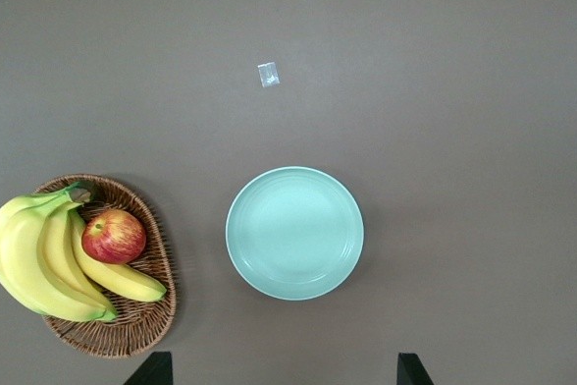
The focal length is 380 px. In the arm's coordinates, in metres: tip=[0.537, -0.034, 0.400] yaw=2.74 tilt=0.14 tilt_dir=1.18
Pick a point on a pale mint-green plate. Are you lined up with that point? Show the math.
Pale mint-green plate: pixel (294, 227)
Where the gripper would land: (302, 198)
Offset right in the picture ≈ -0.012 m
Offset up in the picture ≈ -0.043 m
Picture right, in the arm's axes = (cos(yaw), sin(yaw)) = (cos(2.74), sin(2.74)) = (-0.920, 0.391)
Picture up, in the arm's axes = (-sin(yaw), cos(yaw)) = (-0.391, -0.920)
Move = offset right × picture right + offset up × picture up = -0.012 × (-0.920, 0.391) + (-0.043) × (-0.391, -0.920) = (0.028, 0.035) m
Target = tip + move = (0.537, -0.034) + (0.028, 0.035) = (0.565, 0.001) m
Length of the move = √(0.028² + 0.035²) = 0.045 m
Lined up (within 0.02 m)? 0.045 ≥ 0.02, so no
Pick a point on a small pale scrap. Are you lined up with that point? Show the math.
Small pale scrap: pixel (269, 76)
Where the gripper would land: (302, 198)
Offset right in the picture ≈ -0.043 m
Offset up in the picture ≈ 0.172 m
Picture right, in the arm's axes = (cos(yaw), sin(yaw)) = (cos(2.74), sin(2.74)) = (-0.920, 0.391)
Picture up, in the arm's axes = (-sin(yaw), cos(yaw)) = (-0.391, -0.920)
Move = offset right × picture right + offset up × picture up = -0.043 × (-0.920, 0.391) + 0.172 × (-0.391, -0.920) = (-0.028, -0.175) m
Target = tip + move = (0.537, -0.034) + (-0.028, -0.175) = (0.509, -0.209) m
Length of the move = √((-0.028)² + (-0.175)²) = 0.177 m
Lined up (within 0.02 m)? 0.177 ≥ 0.02, so no
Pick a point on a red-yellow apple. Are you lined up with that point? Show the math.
Red-yellow apple: pixel (114, 237)
Where the gripper would land: (302, 198)
Offset right in the picture ≈ -0.245 m
Offset up in the picture ≈ -0.034 m
Picture right, in the arm's axes = (cos(yaw), sin(yaw)) = (cos(2.74), sin(2.74)) = (-0.920, 0.391)
Picture up, in the arm's axes = (-sin(yaw), cos(yaw)) = (-0.391, -0.920)
Move = offset right × picture right + offset up × picture up = -0.245 × (-0.920, 0.391) + (-0.034) × (-0.391, -0.920) = (0.239, -0.065) m
Target = tip + move = (0.537, -0.034) + (0.239, -0.065) = (0.776, -0.099) m
Length of the move = √(0.239² + (-0.065)²) = 0.248 m
Lined up (within 0.02 m)? 0.248 ≥ 0.02, so no
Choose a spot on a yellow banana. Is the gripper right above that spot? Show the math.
Yellow banana: pixel (125, 281)
Where the gripper would land: (302, 198)
Offset right in the picture ≈ -0.249 m
Offset up in the picture ≈ -0.104 m
Picture right, in the arm's axes = (cos(yaw), sin(yaw)) = (cos(2.74), sin(2.74)) = (-0.920, 0.391)
Picture up, in the arm's axes = (-sin(yaw), cos(yaw)) = (-0.391, -0.920)
Move = offset right × picture right + offset up × picture up = -0.249 × (-0.920, 0.391) + (-0.104) × (-0.391, -0.920) = (0.270, -0.002) m
Target = tip + move = (0.537, -0.034) + (0.270, -0.002) = (0.807, -0.036) m
Length of the move = √(0.270² + (-0.002)²) = 0.270 m
Lined up (within 0.02 m)? 0.270 ≥ 0.02, so no
